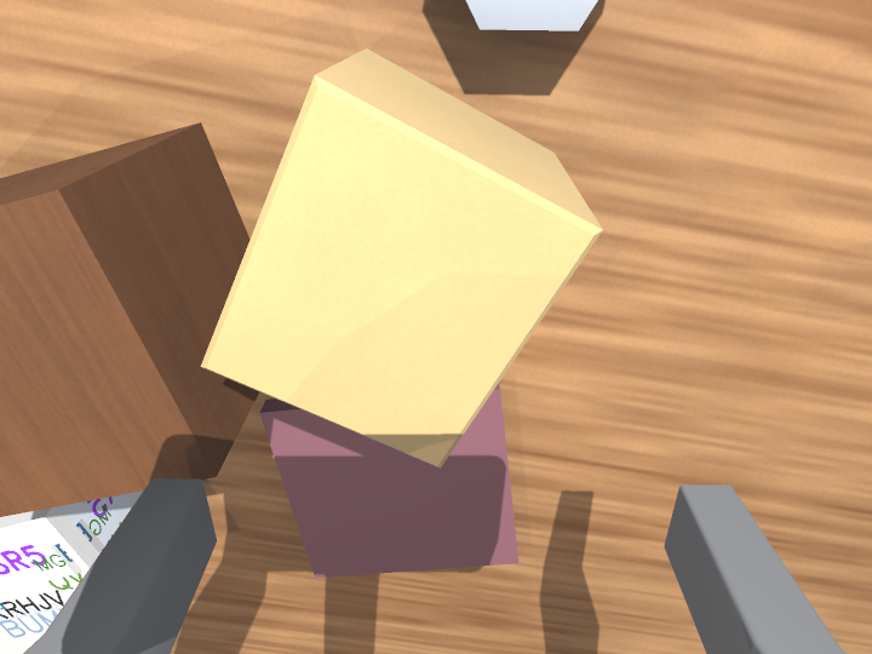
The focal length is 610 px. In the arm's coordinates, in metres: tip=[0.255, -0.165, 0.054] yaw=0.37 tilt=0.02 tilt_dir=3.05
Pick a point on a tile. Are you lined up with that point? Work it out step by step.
Tile: at (394, 495)
Spot straight below the gripper: (446, 345)
Gap right in the image ≈ -0.016 m
Gap up in the image ≈ -0.049 m
Image right, in the arm's axes = (cos(yaw), sin(yaw)) = (cos(0.37), sin(0.37)) = (0.932, 0.362)
Image up, in the arm's axes = (-sin(yaw), cos(yaw)) = (-0.362, 0.932)
Move = gap right * image right + gap up * image up = -0.016 * (0.932, 0.362) + (-0.049) * (-0.362, 0.932) = (0.003, -0.051) m
Goal = tip + move = (0.255, -0.165) + (0.003, -0.051) = (0.258, -0.216) m
Length of the move = sqrt(0.003^2 + (-0.051)^2) = 0.051 m
Lined up (within 0.02 m)? 0.051 >= 0.02, so no
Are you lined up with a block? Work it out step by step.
Block: at (399, 259)
Spot straight below the gripper: (446, 345)
Gap right in the image ≈ -0.007 m
Gap up in the image ≈ 0.048 m
Image right, in the arm's axes = (cos(yaw), sin(yaw)) = (cos(0.37), sin(0.37)) = (0.932, 0.362)
Image up, in the arm's axes = (-sin(yaw), cos(yaw)) = (-0.362, 0.932)
Move = gap right * image right + gap up * image up = -0.007 * (0.932, 0.362) + 0.048 * (-0.362, 0.932) = (-0.024, 0.042) m
Goal = tip + move = (0.255, -0.165) + (-0.024, 0.042) = (0.231, -0.123) m
Length of the move = sqrt((-0.024)^2 + 0.042^2) = 0.048 m
Lined up (within 0.02 m)? 0.048 >= 0.02, so no
